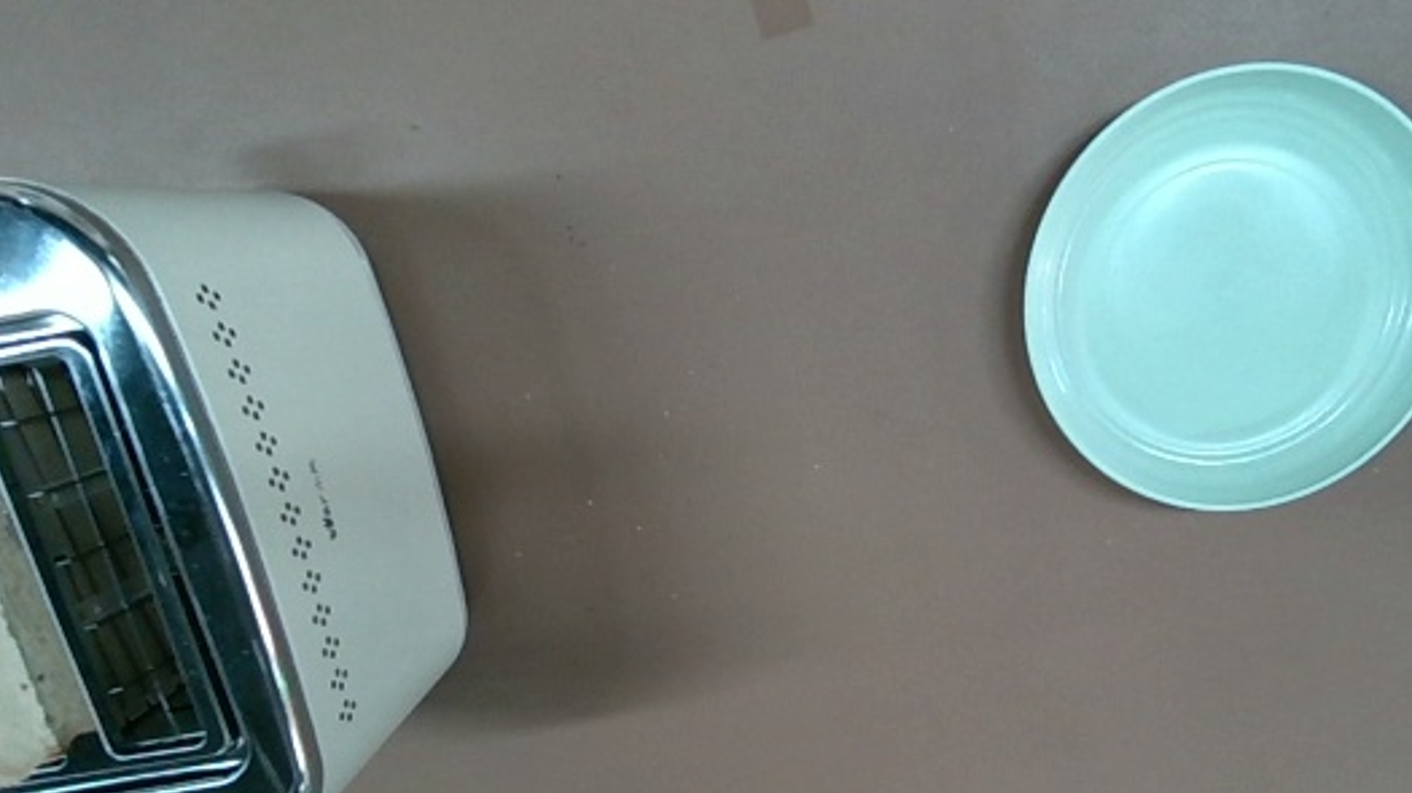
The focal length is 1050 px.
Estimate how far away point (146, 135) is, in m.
0.479
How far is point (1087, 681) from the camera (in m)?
0.546
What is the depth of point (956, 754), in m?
0.559
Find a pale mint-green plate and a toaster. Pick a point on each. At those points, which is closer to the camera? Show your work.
Pale mint-green plate: pixel (1249, 283), depth ≈ 48.4 cm
Toaster: pixel (340, 525), depth ≈ 40.5 cm
Compare the depths: 40.5 < 48.4
Answer: toaster
